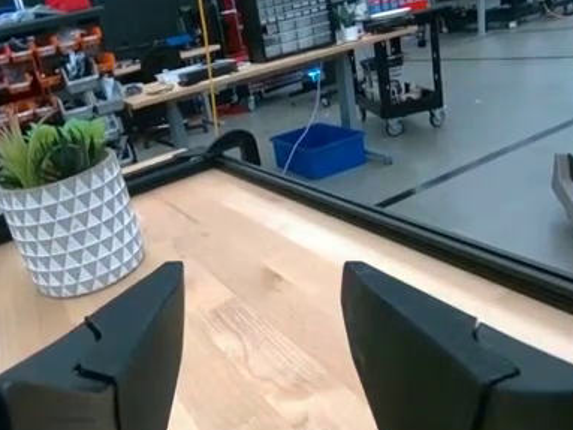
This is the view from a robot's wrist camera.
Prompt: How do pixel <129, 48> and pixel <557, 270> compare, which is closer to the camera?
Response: pixel <557, 270>

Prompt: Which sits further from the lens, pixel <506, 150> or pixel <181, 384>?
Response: pixel <506, 150>

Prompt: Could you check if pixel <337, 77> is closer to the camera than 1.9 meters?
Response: no

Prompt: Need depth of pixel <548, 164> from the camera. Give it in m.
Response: 2.53 meters

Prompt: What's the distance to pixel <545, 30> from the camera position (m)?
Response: 5.38 meters

